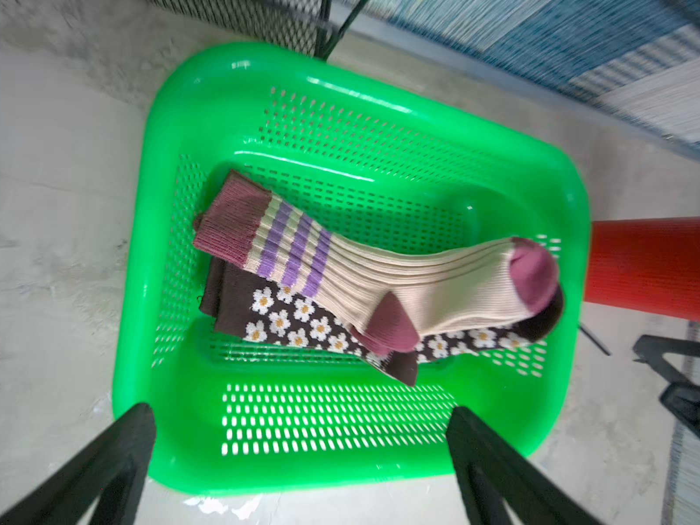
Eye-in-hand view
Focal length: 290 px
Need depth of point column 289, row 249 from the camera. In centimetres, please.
approx. 22.3 centimetres
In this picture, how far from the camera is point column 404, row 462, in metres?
approx. 0.234 metres
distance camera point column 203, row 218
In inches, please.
approx. 7.9 inches
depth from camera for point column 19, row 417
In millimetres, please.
approx. 194 millimetres
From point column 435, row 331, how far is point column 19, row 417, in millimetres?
approx. 341 millimetres
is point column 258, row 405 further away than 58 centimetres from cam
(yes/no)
no
